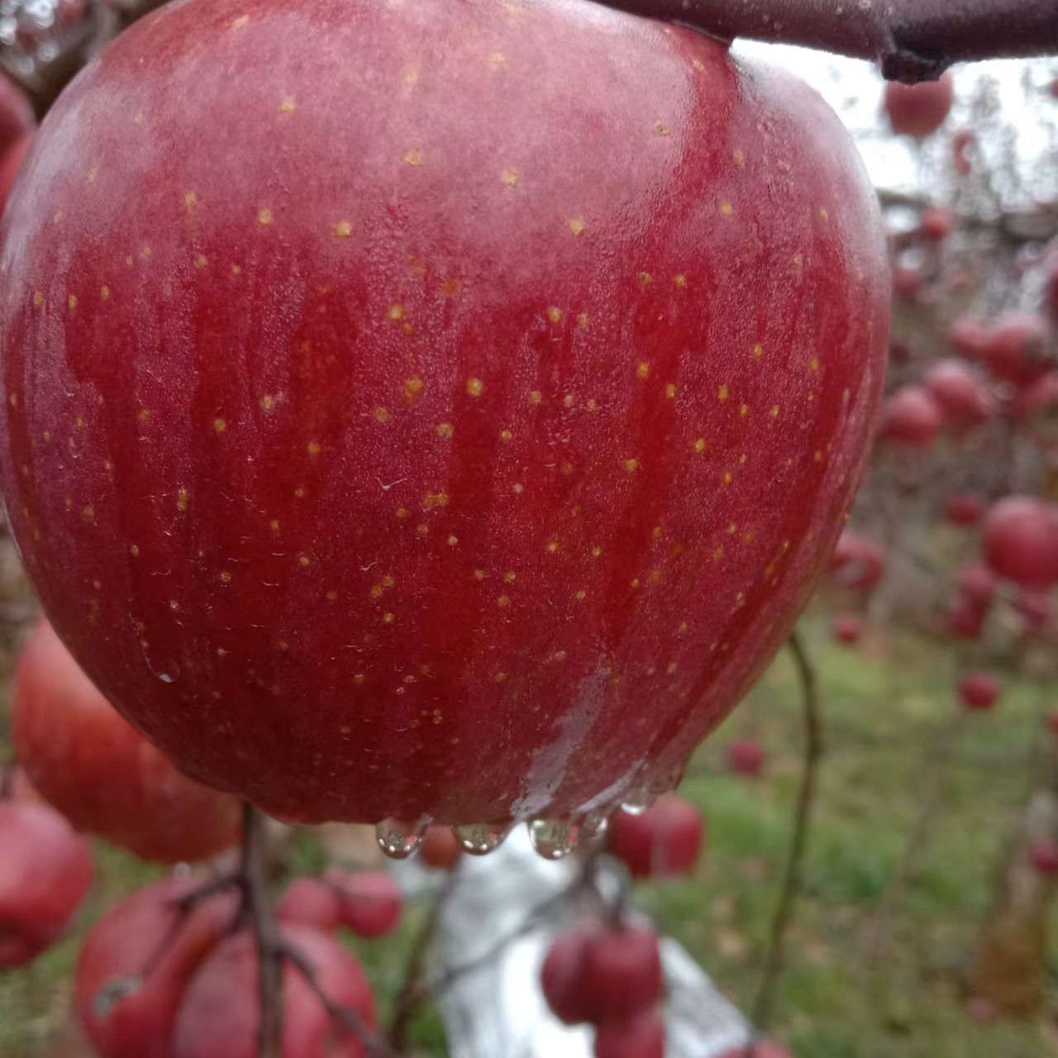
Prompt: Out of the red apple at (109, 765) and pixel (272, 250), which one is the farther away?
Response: The red apple at (109, 765).

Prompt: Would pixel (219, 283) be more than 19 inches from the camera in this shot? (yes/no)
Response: No.

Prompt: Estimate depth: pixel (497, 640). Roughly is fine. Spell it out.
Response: Thirteen inches.

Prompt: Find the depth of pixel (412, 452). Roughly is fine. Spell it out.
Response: Twelve inches.

